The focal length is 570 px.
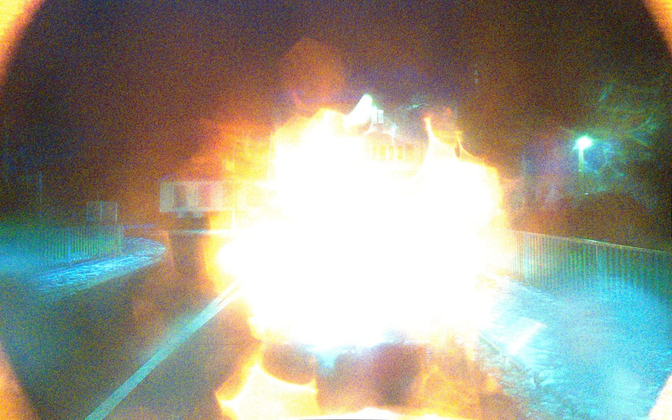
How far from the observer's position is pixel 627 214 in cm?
1122

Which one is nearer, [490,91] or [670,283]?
[670,283]

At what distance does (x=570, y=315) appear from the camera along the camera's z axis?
24.3ft

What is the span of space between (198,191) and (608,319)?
46415mm

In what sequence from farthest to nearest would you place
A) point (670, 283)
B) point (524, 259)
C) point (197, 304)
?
1. point (524, 259)
2. point (197, 304)
3. point (670, 283)

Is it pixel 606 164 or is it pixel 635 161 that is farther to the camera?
pixel 635 161

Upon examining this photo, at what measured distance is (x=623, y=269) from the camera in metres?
6.96

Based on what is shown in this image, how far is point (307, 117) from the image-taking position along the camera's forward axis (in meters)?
50.4

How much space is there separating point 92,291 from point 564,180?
50.0 m

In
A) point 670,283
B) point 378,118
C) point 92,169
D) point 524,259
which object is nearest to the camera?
point 670,283

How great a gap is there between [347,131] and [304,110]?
14.3 feet

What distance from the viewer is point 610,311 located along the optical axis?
731 centimetres

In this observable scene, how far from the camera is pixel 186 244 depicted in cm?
5041

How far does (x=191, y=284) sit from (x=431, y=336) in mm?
7692

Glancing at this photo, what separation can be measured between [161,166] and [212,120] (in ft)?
28.9

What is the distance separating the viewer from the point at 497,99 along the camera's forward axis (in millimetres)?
12653

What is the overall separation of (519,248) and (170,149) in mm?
62075

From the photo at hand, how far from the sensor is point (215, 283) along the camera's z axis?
11632 millimetres

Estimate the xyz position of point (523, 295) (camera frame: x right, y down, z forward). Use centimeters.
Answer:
(295, 137, 913)

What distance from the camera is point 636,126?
1341cm

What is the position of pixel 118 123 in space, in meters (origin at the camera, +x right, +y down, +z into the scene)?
(-27.65, -9.85, 70.15)

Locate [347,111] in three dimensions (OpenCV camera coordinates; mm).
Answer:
(489, -8005, 49763)

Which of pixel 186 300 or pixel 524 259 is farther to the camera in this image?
pixel 524 259
